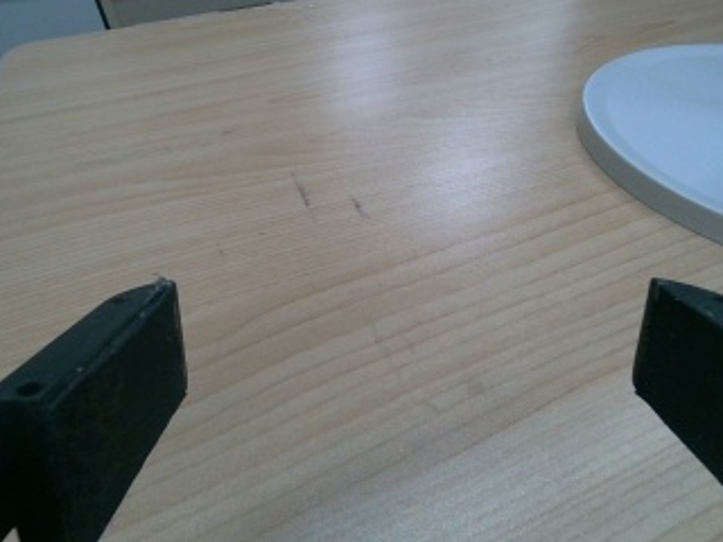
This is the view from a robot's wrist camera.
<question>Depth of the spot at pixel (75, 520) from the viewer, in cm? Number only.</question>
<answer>6</answer>
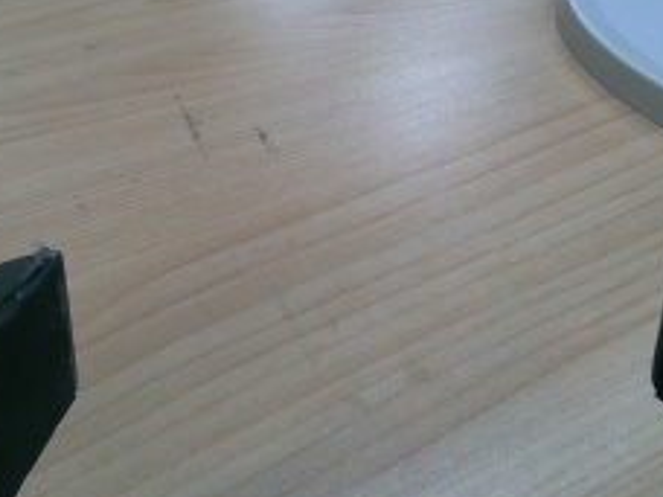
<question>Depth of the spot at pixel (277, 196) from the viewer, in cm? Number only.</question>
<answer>20</answer>
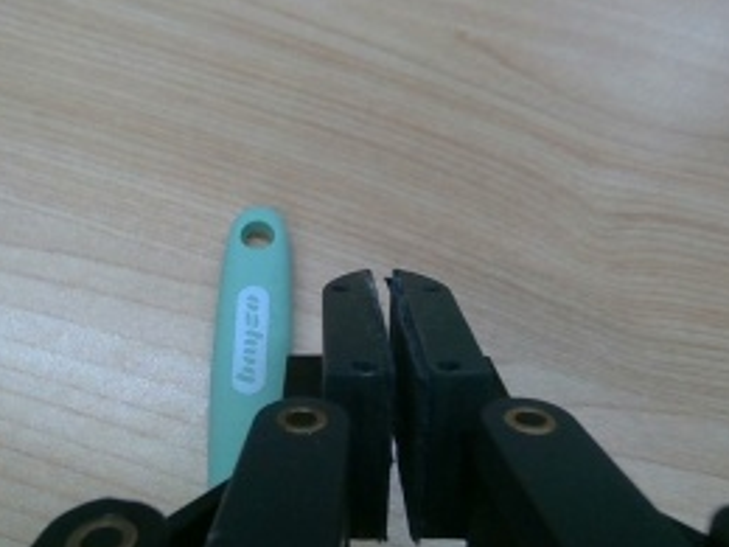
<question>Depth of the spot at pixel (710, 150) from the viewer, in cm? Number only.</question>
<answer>18</answer>
